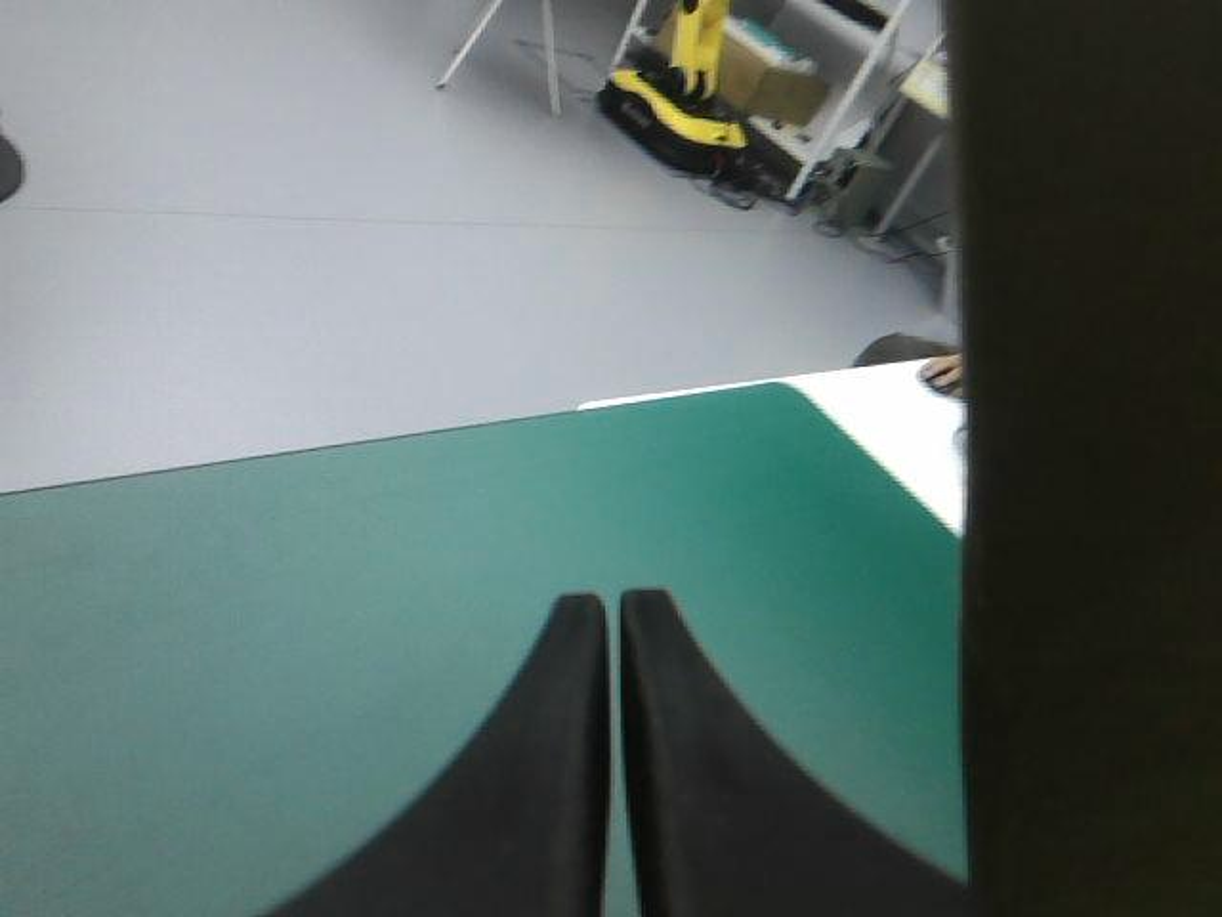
Taking its longest dimension, the box measures about 2.0 feet.
The camera's distance to the box comes out to 15.5 feet.
